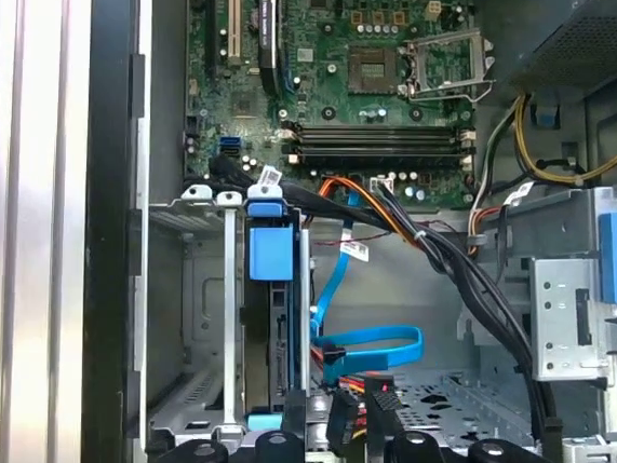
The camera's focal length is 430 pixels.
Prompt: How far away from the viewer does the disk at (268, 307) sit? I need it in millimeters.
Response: Seen from the camera, the disk at (268, 307) lies at a depth of 217 millimeters.

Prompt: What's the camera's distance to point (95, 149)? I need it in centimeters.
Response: Relative to the camera, point (95, 149) sits at a depth of 20.0 centimeters.

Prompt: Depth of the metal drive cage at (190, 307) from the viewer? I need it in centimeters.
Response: The z-distance from the camera to the metal drive cage at (190, 307) is 36.1 centimeters.

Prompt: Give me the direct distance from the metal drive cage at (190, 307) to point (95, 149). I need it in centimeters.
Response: From the metal drive cage at (190, 307) to point (95, 149) it is 19.1 centimeters.

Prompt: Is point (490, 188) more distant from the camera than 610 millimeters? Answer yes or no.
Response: No

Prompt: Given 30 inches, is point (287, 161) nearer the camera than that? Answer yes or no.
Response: Yes

